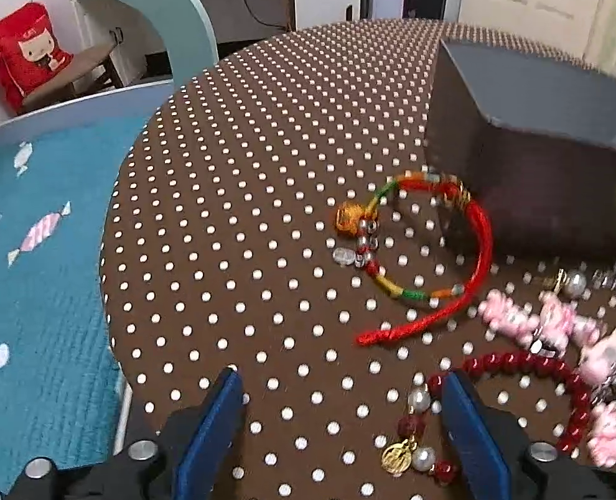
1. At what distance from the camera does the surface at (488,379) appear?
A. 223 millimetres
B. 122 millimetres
B
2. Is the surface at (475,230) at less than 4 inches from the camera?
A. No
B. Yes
A
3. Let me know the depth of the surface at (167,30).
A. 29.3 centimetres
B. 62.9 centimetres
B
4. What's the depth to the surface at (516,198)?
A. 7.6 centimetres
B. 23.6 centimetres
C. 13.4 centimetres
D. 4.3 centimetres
C
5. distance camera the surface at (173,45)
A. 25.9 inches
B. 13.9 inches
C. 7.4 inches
A
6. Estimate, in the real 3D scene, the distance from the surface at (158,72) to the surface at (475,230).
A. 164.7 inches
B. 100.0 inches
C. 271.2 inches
B
